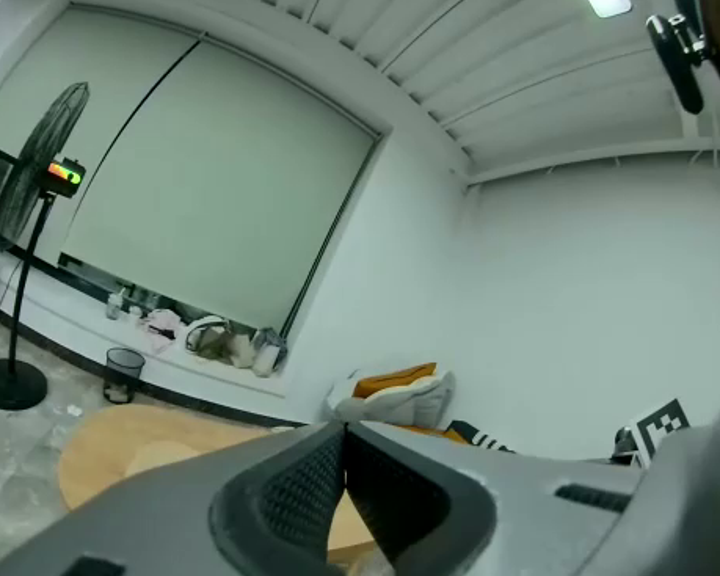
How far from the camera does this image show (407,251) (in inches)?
75.16

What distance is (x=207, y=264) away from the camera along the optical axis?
4.579ft

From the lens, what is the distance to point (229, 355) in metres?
1.361

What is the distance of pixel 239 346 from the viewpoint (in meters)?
1.324

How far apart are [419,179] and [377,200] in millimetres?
498

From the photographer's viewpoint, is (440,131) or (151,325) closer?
(151,325)

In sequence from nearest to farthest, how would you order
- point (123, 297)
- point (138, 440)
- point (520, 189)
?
1. point (138, 440)
2. point (123, 297)
3. point (520, 189)

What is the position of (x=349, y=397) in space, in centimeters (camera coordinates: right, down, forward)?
(-5.7, 63.7, 128.6)

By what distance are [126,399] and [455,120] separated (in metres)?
3.089

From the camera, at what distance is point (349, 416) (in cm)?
119.4

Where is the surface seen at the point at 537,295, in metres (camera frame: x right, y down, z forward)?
(1.166, 0.033, 1.387)

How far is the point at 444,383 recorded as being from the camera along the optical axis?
130.7 cm

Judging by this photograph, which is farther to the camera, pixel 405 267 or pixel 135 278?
pixel 405 267

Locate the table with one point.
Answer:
(109, 451)

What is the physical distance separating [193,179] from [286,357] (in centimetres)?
135.7

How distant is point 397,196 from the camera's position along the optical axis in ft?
6.031

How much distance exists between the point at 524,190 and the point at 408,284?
1283 mm

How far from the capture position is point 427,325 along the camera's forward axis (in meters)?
2.024
